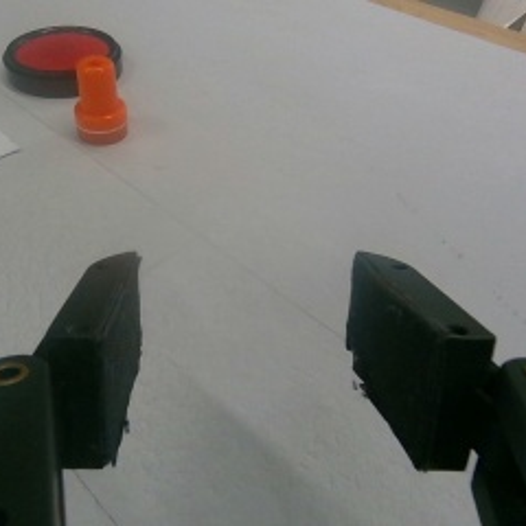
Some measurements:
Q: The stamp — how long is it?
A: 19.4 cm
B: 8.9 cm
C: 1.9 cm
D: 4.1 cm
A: D: 4.1 cm
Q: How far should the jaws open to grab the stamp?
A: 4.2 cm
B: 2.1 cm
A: B: 2.1 cm
